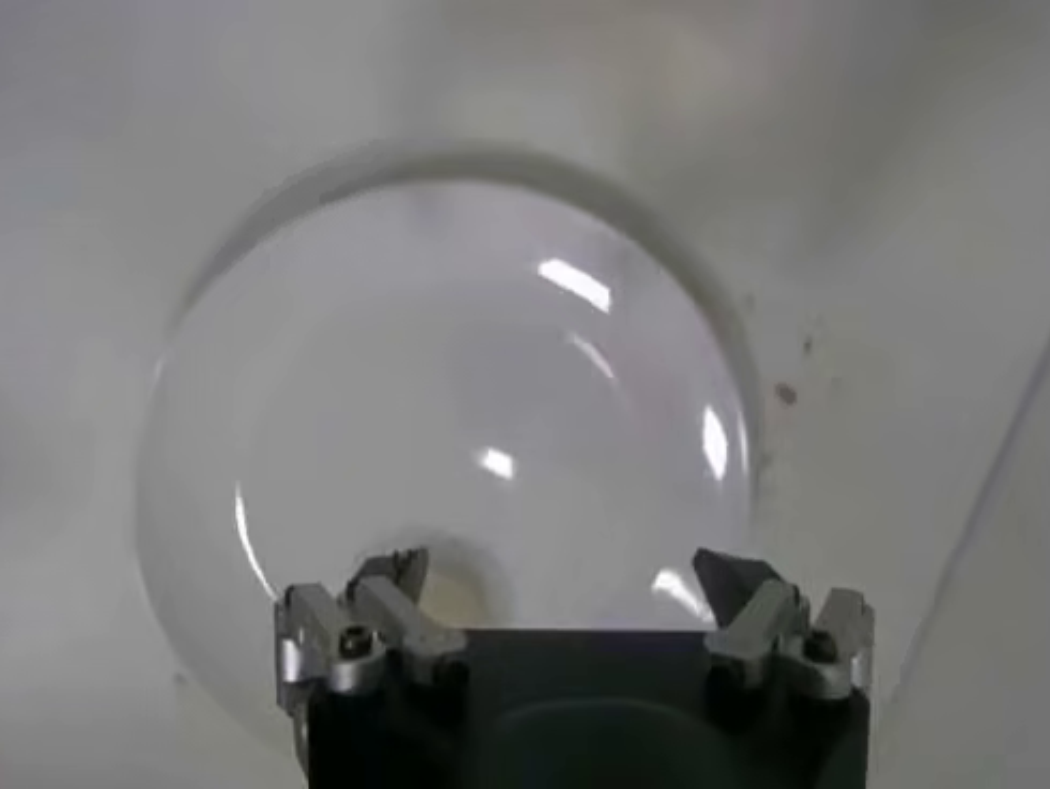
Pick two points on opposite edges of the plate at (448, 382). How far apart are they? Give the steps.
Actual span ≈ 32.6 cm
Edges: (138, 512), (728, 345)
Span in the image = √((728 - 138)² + (512 - 345)²) = 613 px
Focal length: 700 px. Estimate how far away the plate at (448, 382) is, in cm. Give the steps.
Distance from the camera = focal length · actual span / span in the image = 700 · 32.6 / 613 = 37.2 cm
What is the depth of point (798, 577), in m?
0.428
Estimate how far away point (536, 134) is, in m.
0.364
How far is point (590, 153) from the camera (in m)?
0.369
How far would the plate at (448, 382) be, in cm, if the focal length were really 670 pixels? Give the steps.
Distance from the camera = focal length · actual span / span in the image = 670 · 32.6 / 613 = 35.6 cm
